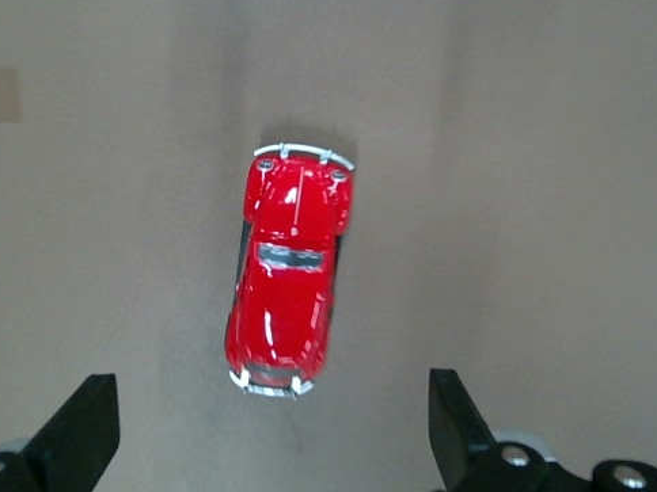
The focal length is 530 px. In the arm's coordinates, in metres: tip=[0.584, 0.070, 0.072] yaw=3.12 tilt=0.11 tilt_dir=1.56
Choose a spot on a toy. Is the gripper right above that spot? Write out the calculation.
Toy: at (285, 279)
Going straight down, the gripper lands at: (284, 307)
Offset right in the picture ≈ 0.001 m
Offset up in the picture ≈ 0.012 m
Picture right, in the arm's axes = (cos(yaw), sin(yaw)) = (cos(3.12), sin(3.12)) = (-1.000, 0.022)
Picture up, in the arm's axes = (-sin(yaw), cos(yaw)) = (-0.022, -1.000)
Move = offset right × picture right + offset up × picture up = 0.001 × (-1.000, 0.022) + 0.012 × (-0.022, -1.000) = (-0.001, -0.012) m
Goal = tip + move = (0.584, 0.070) + (-0.001, -0.012) = (0.583, 0.058) m
Distance to move = √((-0.001)² + (-0.012)²) = 0.012 m
Lined up (within 0.02 m)? 0.012 < 0.02, so yes
